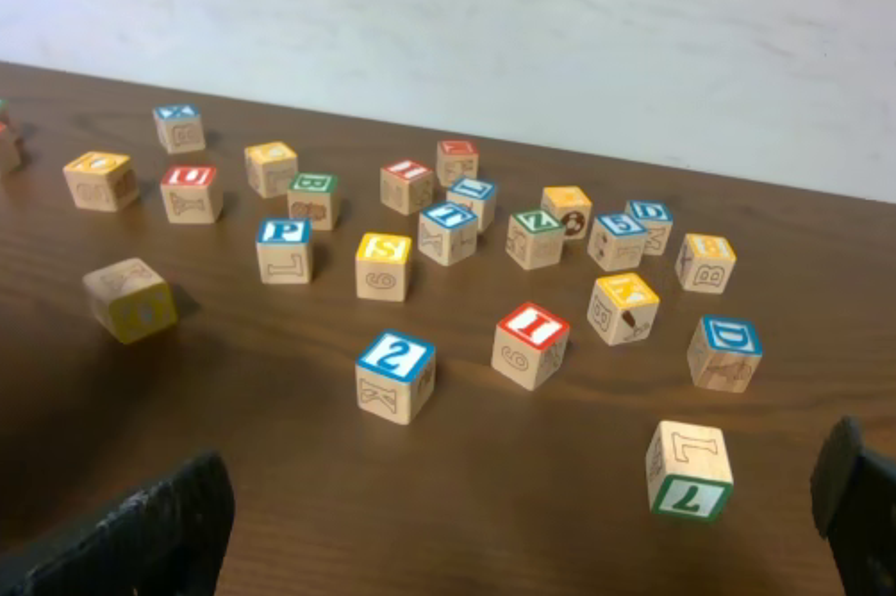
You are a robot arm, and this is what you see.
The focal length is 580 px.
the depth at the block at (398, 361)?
11.0in

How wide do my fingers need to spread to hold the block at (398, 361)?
1.6in

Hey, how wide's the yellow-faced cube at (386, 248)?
1.3in

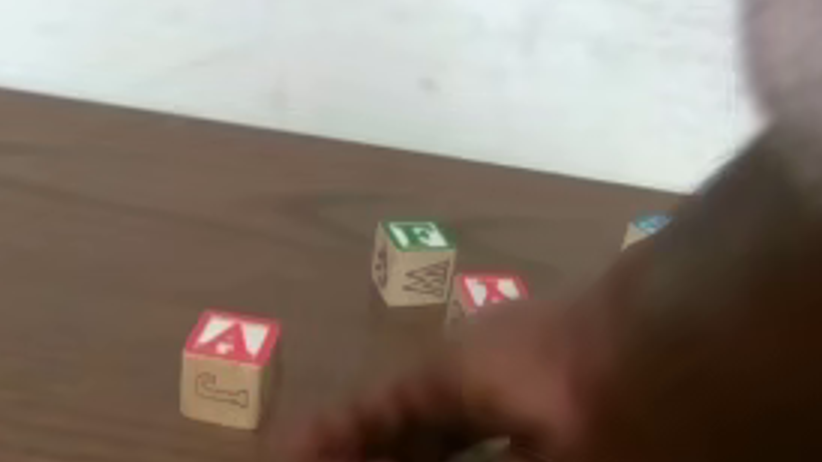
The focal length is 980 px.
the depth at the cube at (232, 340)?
14.1in

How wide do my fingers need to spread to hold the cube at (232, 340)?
1.2in

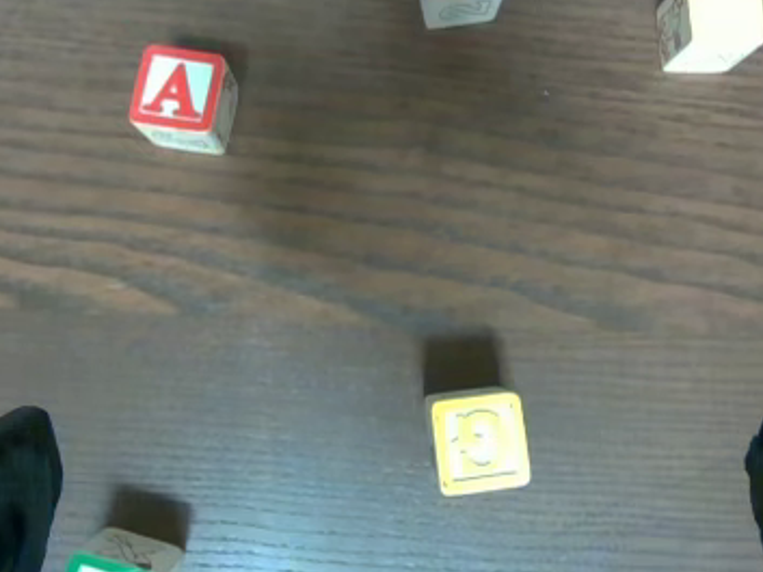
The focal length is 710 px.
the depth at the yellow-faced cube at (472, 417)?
9.2in

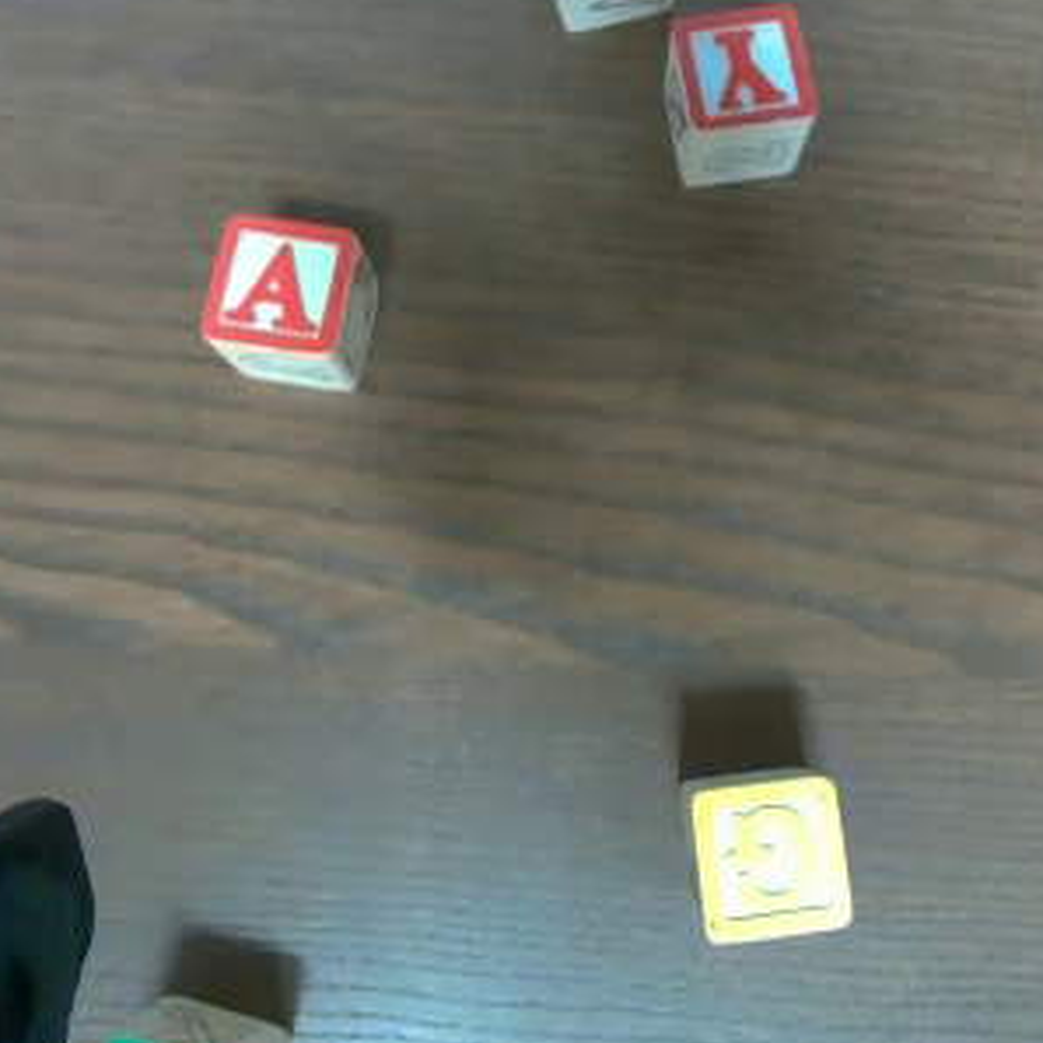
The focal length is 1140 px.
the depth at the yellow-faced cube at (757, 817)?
9.2in

